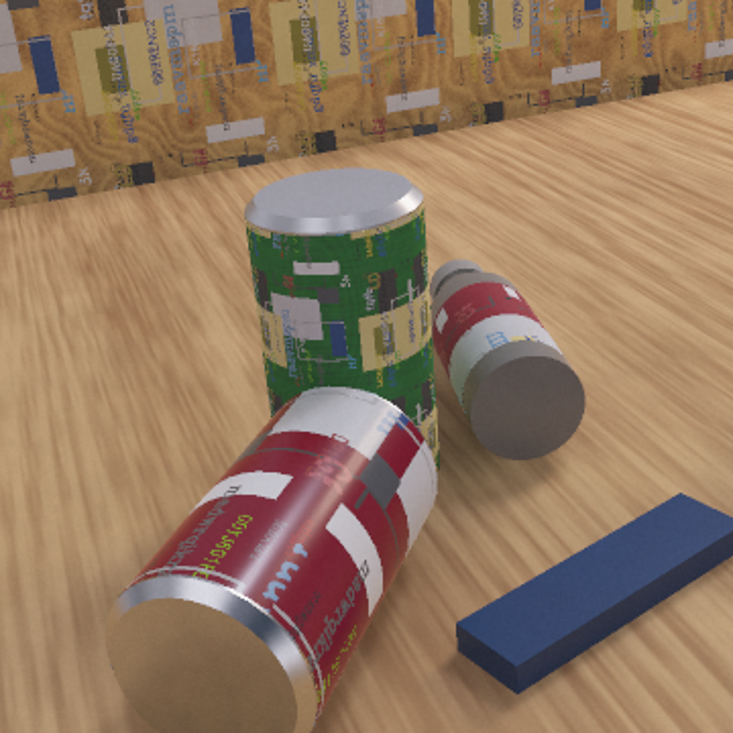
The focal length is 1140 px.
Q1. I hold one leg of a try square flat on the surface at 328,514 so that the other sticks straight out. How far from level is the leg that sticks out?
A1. 51 deg

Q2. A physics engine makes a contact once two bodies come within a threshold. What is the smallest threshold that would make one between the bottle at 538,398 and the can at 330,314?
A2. 1.3 cm

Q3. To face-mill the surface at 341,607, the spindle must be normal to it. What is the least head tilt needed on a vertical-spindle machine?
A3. 73 deg

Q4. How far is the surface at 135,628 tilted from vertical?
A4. 0 deg

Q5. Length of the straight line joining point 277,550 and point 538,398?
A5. 17.3 cm

